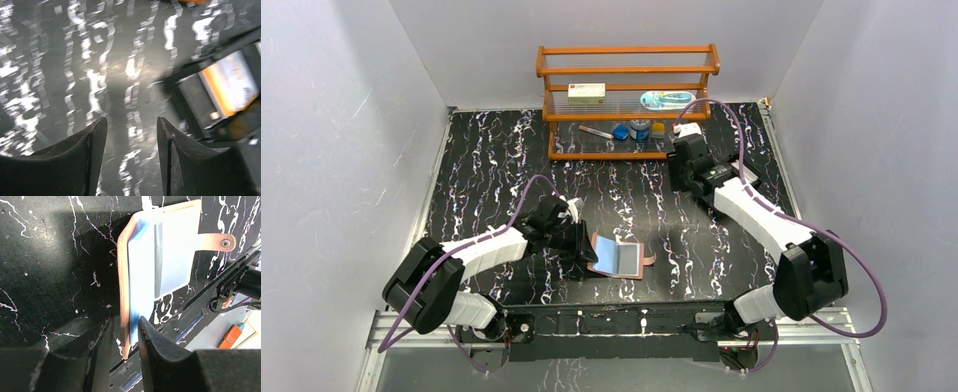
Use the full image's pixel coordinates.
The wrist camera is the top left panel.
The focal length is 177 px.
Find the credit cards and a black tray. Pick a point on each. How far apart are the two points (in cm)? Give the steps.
Credit cards: at (232, 83), depth ≈ 27.6 cm
Black tray: at (189, 98), depth ≈ 25.4 cm
Gap across the image ≈ 7.7 cm
Depth gap = 27.6 - 25.4 = 2.2 cm
Straight-line distance = sqrt(gap across the image^2 + depth gap^2) = sqrt(7.7^2 + 2.2^2) = 8.0 cm
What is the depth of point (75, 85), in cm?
26.7
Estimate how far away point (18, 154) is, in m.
0.27
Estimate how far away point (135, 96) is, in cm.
28.0
